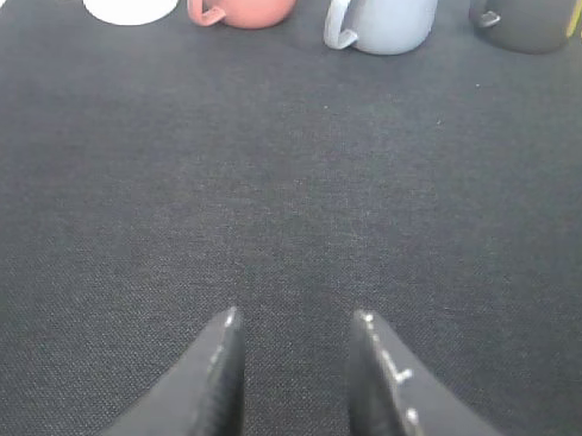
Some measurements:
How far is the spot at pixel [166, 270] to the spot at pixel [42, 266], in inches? 2.9 in or so.
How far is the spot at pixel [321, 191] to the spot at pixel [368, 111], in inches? 4.0 in or so.
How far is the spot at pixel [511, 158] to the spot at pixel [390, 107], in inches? 4.0 in or so.
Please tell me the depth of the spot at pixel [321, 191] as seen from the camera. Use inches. I'd say 16.0 in.
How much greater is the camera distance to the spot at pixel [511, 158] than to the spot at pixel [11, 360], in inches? Estimated 5.0 in.
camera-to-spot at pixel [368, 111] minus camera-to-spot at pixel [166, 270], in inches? 4.4 in farther.
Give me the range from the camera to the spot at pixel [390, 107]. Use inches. The spot at pixel [390, 107] sits about 18.7 in away.
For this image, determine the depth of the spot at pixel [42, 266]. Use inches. About 13.9 in.
